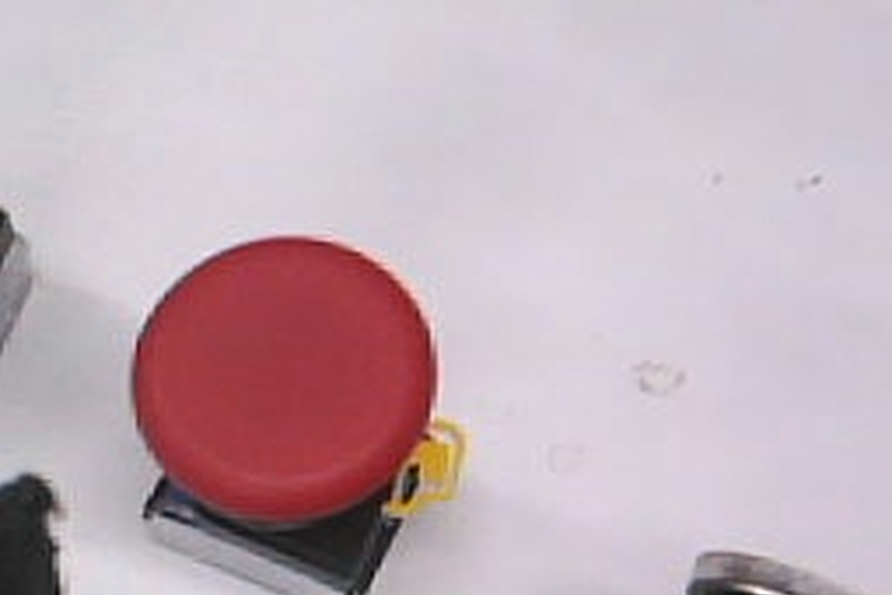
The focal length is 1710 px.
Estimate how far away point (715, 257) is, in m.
0.32
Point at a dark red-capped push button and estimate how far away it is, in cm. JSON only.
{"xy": [285, 362], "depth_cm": 22.1}
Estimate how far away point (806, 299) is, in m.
0.32
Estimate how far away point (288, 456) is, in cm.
21.6
